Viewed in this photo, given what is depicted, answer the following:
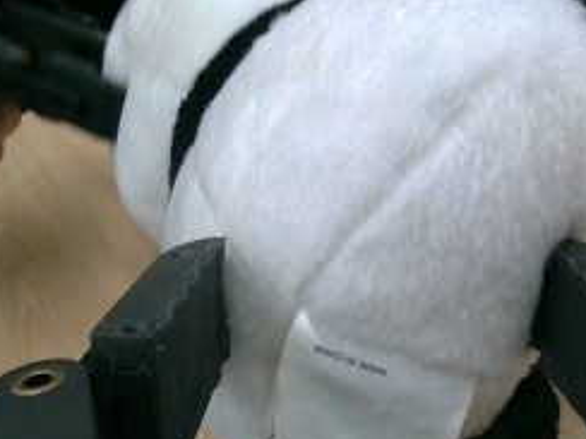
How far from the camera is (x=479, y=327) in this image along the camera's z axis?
3.97 inches

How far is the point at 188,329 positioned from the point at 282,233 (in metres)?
0.03

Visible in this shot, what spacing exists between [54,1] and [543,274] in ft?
0.86

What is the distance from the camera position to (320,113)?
110 millimetres

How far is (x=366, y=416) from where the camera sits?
0.342ft

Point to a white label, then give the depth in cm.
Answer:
[359, 423], 10.5 cm

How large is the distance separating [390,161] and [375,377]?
0.04 m

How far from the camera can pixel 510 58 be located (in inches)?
3.81

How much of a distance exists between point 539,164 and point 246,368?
2.80 inches

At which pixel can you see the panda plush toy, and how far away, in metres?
[407,171], 0.100 metres

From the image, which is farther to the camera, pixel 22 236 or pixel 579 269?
pixel 22 236

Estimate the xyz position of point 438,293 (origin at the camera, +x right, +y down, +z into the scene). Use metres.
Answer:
(0.029, 0.015, 0.100)

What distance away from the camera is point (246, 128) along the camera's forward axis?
122 mm

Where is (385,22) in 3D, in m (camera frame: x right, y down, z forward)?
(0.019, -0.041, 0.109)

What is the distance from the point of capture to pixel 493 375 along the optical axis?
0.317 ft

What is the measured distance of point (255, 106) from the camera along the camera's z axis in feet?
0.40

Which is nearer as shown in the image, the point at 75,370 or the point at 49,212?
the point at 75,370

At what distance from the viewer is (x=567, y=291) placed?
0.08m

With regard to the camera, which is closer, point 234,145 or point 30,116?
point 234,145
